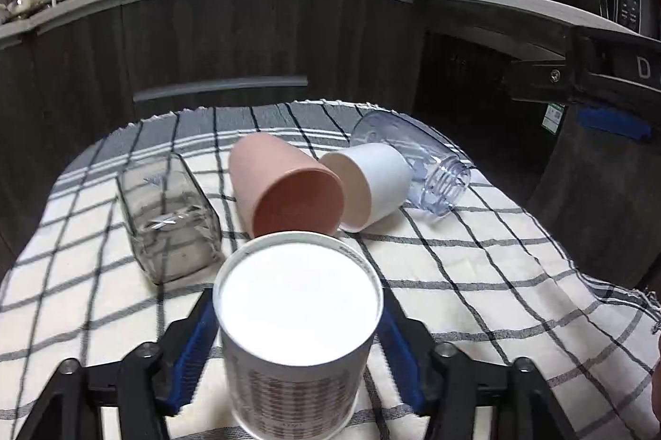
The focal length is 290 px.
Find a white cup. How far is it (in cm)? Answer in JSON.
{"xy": [370, 186], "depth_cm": 20.3}
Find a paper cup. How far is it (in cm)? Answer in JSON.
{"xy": [296, 343], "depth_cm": 7.2}
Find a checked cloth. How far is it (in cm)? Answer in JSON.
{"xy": [465, 277], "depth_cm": 20.4}
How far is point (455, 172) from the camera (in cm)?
23.2
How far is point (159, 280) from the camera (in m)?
0.18
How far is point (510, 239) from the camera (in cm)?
23.8
